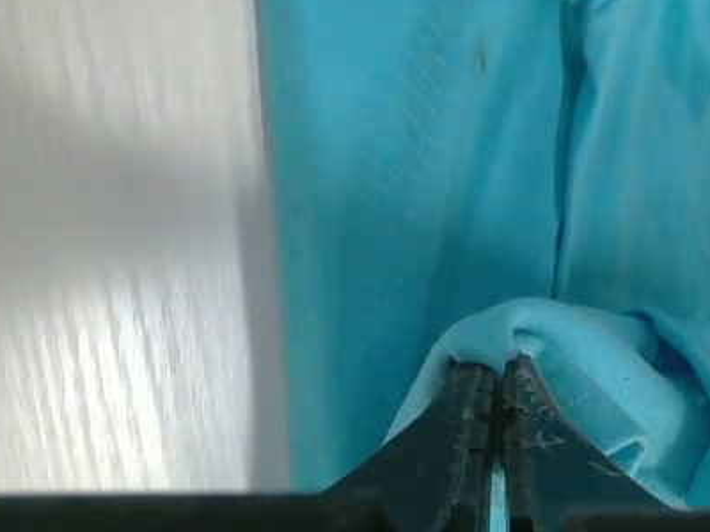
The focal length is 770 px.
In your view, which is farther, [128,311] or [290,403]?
[290,403]

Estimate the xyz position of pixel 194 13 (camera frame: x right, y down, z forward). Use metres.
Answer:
(-0.033, -0.054, 0.171)

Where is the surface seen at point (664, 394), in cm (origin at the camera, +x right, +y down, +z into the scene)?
(7.7, 3.2, 17.9)

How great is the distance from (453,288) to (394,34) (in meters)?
0.072

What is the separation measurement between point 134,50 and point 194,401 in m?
0.083

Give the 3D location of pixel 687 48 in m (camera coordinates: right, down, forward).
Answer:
(0.105, -0.070, 0.228)

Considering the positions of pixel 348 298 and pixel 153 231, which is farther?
pixel 348 298

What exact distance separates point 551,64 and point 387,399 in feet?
0.345

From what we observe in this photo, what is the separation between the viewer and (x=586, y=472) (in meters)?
0.083

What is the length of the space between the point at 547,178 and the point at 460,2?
58mm

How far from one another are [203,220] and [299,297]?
0.031m

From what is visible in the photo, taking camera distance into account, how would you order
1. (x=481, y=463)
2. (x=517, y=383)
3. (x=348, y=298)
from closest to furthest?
(x=481, y=463), (x=517, y=383), (x=348, y=298)

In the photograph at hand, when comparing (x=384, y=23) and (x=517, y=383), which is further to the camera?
(x=384, y=23)

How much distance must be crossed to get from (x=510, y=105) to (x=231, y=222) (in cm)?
8.2

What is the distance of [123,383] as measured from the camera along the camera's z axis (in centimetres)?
18.8

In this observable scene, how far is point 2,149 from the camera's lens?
16.3cm

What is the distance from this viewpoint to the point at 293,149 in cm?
18.8

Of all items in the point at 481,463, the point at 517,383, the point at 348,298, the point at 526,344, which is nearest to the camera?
the point at 481,463

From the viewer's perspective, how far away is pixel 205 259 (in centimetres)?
18.9

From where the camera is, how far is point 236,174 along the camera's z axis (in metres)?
0.186

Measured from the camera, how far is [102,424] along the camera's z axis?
189mm

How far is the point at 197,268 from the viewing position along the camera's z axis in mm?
188

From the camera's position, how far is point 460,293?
0.219 m
